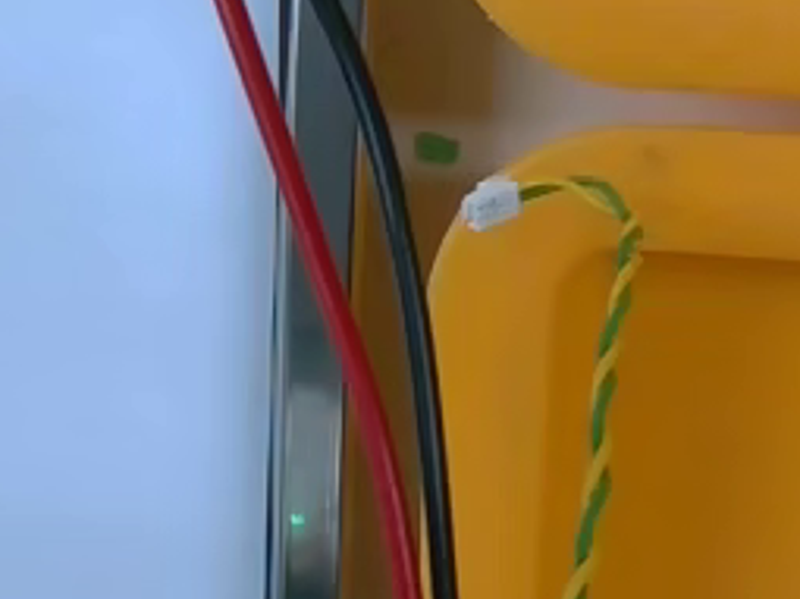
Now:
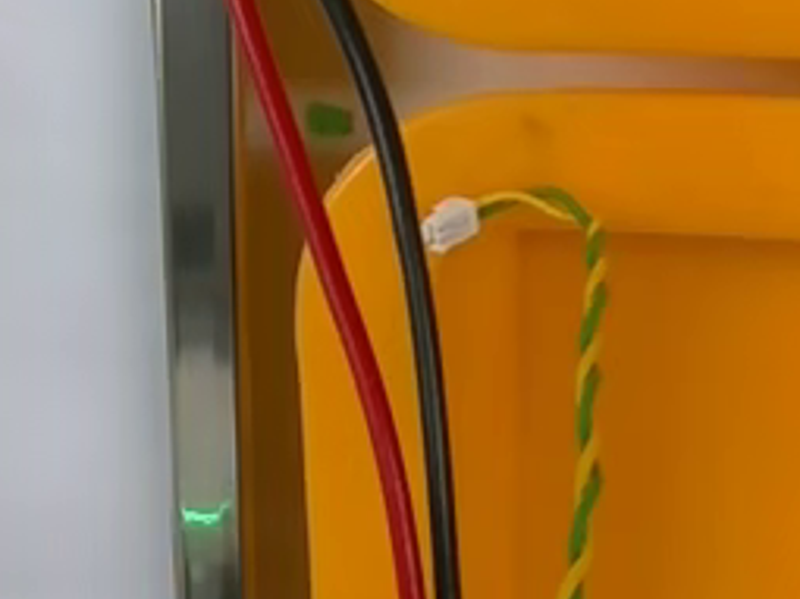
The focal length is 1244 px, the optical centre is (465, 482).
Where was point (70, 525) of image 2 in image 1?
[169, 520]
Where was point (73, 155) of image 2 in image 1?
[195, 173]
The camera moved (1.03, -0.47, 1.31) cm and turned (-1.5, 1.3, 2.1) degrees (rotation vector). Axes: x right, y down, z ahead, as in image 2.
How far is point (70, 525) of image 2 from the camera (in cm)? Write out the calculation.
Match in image 1: (169, 520)
Lens distortion: small
Corrected for the turn = (169, 520) rotated by (1.5, -1.3, -2.1) degrees = (140, 499)
Shift in x = 140 - 70 = 70 px
Pixels from centre = 140 - 465 = -325 px
Depth = (focal length · move right - pixels from centre · move ahead) / shift = (1244 · 1.03 - (-325) · 1.31) / 70 = (1281.32 - (-425.75)) / 70 = 1707.07 / 70 = 24.4 cm
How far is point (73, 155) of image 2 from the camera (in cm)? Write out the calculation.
Match in image 1: (195, 173)
Lens distortion: small
Corrected for the turn = (195, 173) rotated by (1.5, -1.3, -2.1) degrees = (151, 147)
Shift in x = 151 - 73 = 78 px
Pixels from centre = 151 - 465 = -314 px
Depth = (focal length · move right - pixels from centre · move ahead) / shift = (1244 · 1.03 - (-314) · 1.31) / 78 = (1281.32 - (-411.34)) / 78 = 1692.66 / 78 = 21.7 cm
